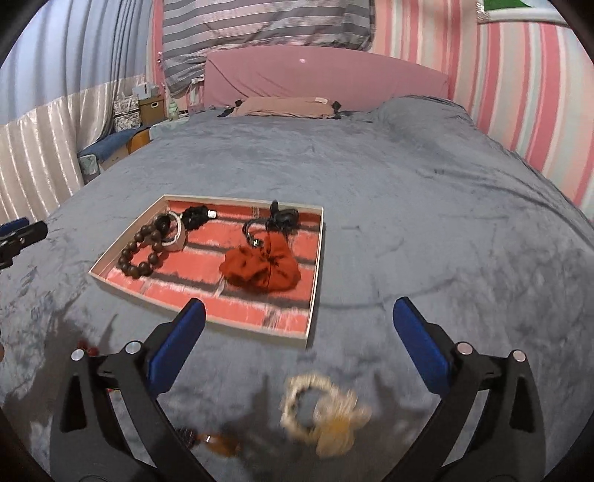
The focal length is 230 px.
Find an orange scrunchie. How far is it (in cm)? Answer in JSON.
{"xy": [269, 266], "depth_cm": 27.6}
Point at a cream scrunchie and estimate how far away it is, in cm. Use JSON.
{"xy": [337, 419], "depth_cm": 14.6}
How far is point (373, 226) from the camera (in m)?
0.411
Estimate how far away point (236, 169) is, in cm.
59.6
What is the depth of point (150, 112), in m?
1.568
